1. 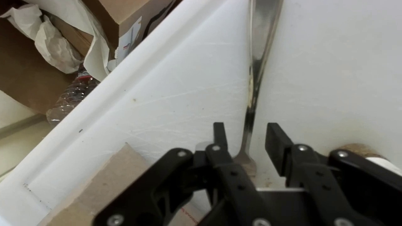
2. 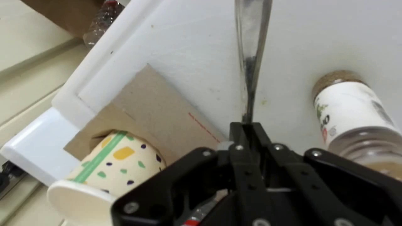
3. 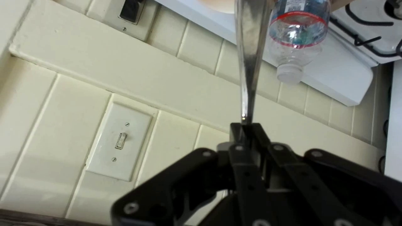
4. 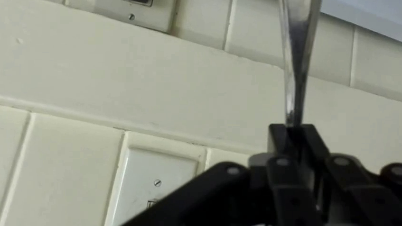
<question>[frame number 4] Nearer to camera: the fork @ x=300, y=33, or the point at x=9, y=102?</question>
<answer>fork @ x=300, y=33</answer>
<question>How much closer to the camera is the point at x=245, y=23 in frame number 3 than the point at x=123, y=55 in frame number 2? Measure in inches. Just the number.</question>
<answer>4.0</answer>
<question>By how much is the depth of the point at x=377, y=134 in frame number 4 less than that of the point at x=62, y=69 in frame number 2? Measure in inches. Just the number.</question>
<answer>3.2</answer>
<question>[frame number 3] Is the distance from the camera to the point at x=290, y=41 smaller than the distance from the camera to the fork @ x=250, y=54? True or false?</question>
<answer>False</answer>
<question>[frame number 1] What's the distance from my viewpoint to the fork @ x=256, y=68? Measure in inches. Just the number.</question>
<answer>6.7</answer>
